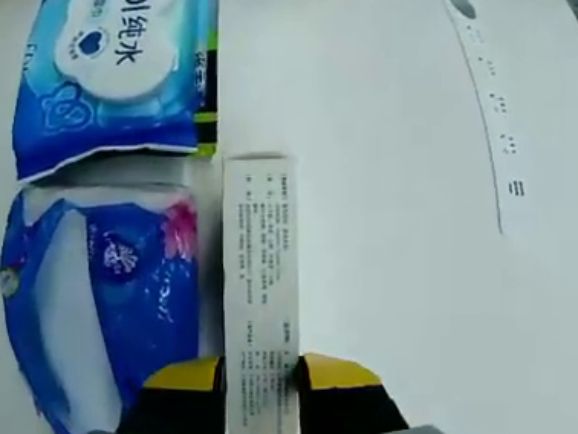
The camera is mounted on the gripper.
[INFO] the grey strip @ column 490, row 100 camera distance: 9.9 inches
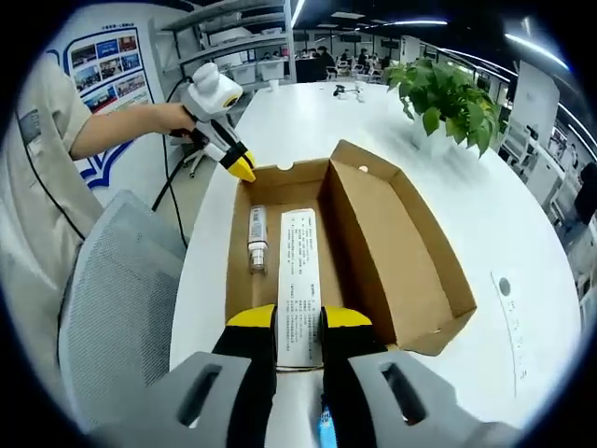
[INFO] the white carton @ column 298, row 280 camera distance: 4.8 inches
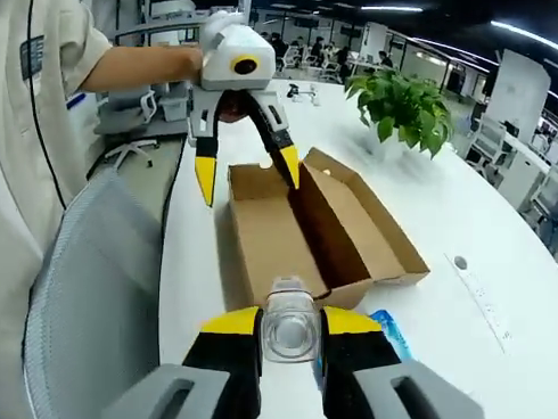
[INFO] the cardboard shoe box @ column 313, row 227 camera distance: 17.3 inches
